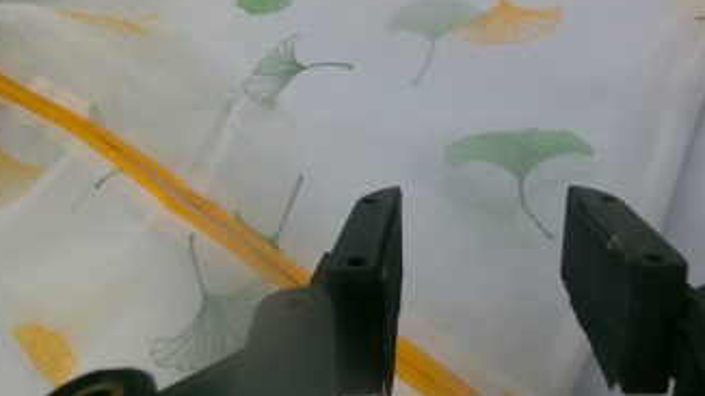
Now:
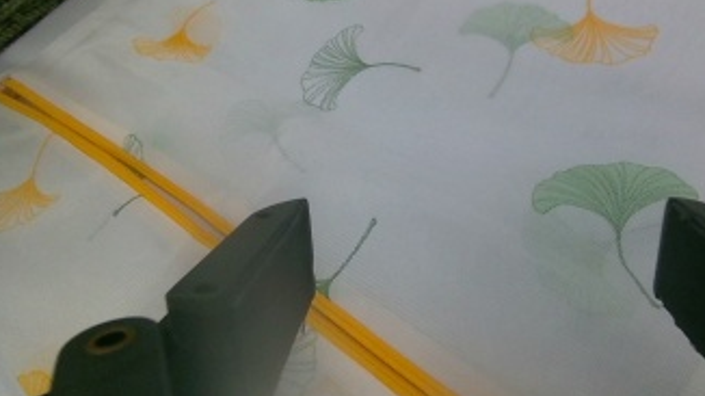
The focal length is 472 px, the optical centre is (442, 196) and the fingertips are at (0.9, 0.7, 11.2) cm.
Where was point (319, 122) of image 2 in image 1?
[264, 119]
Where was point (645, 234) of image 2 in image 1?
[544, 183]
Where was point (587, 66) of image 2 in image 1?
[499, 46]
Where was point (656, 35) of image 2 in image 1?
[560, 14]
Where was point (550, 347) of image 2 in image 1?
[459, 280]
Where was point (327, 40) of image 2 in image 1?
[269, 50]
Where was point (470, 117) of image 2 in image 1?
[396, 102]
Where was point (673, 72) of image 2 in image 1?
[574, 45]
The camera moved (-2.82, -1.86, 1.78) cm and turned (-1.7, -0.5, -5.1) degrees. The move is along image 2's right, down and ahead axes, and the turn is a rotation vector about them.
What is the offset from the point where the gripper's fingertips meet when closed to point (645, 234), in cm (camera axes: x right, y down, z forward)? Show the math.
Same point in image 1: (544, 183)
Lens distortion: small
With the camera's turn undone = (544, 183) rotated by (1.7, 0.5, 5.1) degrees = (550, 178)
Parallax in x = 550 − 645 = -95 px
Pixels from centre = 550 − 442 = 108 px
Depth = (focal length × move right − pixels from centre × move ahead) ÷ parallax = (472 × (-2.82) − 108 × 1.78) ÷ (-95) = (-1331.04 − 192.24) ÷ (-95) = -1523.28 ÷ (-95) = 16.0 cm
Right of the camera = (x − centre x) × depth ÷ focal length = (645 − 442) × 16.0 ÷ 472 = 6.9 cm
Down from the camera = (y − centre y) × depth ÷ focal length = (234 − 196) × 16.0 ÷ 472 = 1.3 cm
From the fingertips = (right, down, depth) − fingertips = (6.9, 1.3, 16.0) − (0.9, 0.7, 11.2) = (6.0, 0.6, 4.8) cm
Between the fingers? no
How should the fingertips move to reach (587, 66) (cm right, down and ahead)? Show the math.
Same point in image 1: (499, 46)
Lens distortion: small
With the camera's turn undone = (499, 46) rotated by (1.7, 0.5, 5.1) degrees = (518, 36)
Parallax in x = 518 − 587 = -69 px
Pixels from centre = 518 − 442 = 76 px
Depth = (focal length × move right − pixels from centre × move ahead) ÷ parallax = (472 × (-2.82) − 76 × 1.78) ÷ (-69) = (-1331.04 − 135.28) ÷ (-69) = -1466.32 ÷ (-69) = 21.3 cm
Right of the camera = (x − centre x) × depth ÷ focal length = (587 − 442) × 21.3 ÷ 472 = 6.5 cm
Down from the camera = (y − centre y) × depth ÷ focal length = (66 − 196) × 21.3 ÷ 472 = -5.9 cm
From the fingertips = (right, down, depth) − fingertips = (6.5, -5.9, 21.3) − (0.9, 0.7, 11.2) = (5.6, -6.6, 10.1) cm
Between the fingers? no
